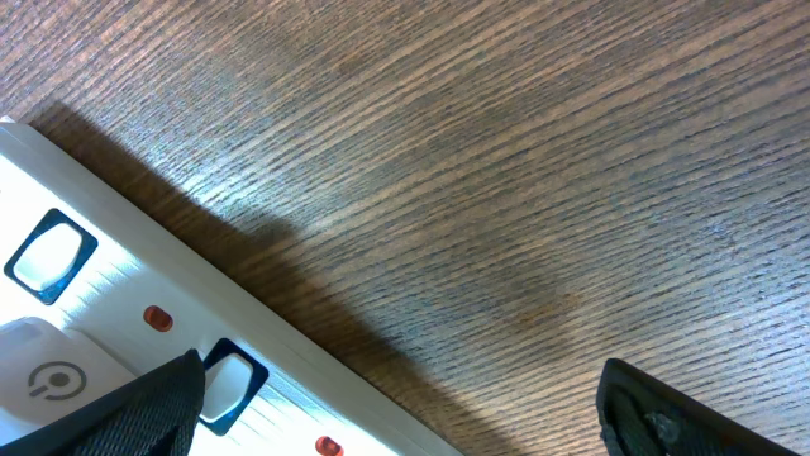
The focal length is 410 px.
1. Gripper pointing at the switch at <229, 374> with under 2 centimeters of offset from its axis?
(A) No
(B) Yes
A
